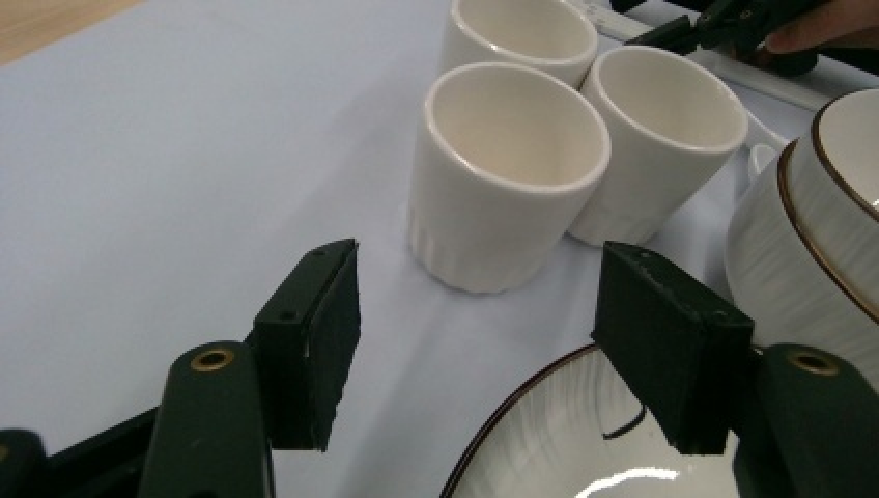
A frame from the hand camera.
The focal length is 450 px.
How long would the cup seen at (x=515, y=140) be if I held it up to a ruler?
3.3 inches
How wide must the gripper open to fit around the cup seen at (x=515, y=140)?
2.2 inches
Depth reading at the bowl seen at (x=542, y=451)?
5.1 inches
